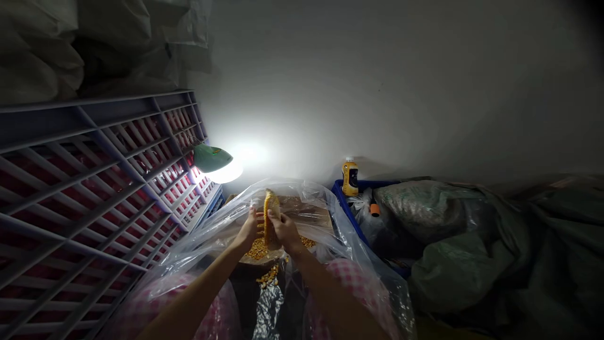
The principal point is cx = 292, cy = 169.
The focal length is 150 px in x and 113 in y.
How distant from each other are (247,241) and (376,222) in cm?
46.5

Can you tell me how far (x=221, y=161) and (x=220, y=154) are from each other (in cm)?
2.5

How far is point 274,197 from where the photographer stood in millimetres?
378

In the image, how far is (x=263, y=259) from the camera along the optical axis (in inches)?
18.43

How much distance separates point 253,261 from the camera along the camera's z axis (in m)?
0.455

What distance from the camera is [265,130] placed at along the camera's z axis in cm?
70.5

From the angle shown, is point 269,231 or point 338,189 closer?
point 269,231

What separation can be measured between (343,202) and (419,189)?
281 millimetres

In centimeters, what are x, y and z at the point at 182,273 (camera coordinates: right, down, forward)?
(-20.5, 25.8, 27.7)

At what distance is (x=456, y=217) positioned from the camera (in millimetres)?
438

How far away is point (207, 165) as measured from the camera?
15.02 inches

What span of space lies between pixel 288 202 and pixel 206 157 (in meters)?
0.463

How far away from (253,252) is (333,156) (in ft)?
2.498

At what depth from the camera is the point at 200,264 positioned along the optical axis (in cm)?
32.4

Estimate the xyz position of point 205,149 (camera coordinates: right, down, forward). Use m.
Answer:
(-0.219, -0.068, 0.377)

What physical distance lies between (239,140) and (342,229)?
1.906ft

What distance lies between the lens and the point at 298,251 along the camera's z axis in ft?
0.925

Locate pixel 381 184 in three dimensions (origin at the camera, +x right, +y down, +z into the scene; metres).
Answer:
(0.448, 0.099, 0.743)

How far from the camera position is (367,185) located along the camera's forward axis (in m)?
0.755
